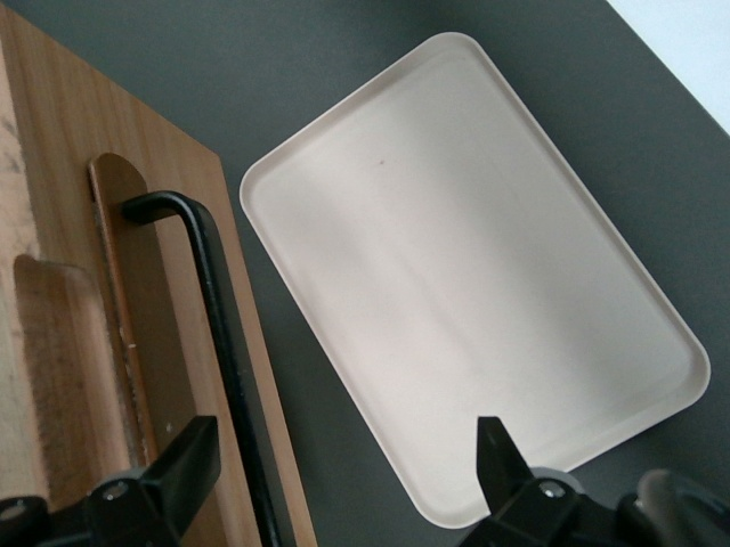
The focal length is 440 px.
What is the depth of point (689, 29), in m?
0.371
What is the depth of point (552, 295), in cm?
38.0
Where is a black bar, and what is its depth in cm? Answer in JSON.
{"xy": [221, 342], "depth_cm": 15.5}
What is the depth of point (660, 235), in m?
0.367
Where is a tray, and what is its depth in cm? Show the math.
Position in the image: (455, 261)
Opposite edges: (333, 107), (585, 463)
Size in pixels = √((585 - 333)² + (463 - 107)²) = 436 px
Physical size ≈ 39.4 cm
Distance from the camera = focal length · physical size / size in pixels = 440 · 39.4 / 436 = 39.8 cm
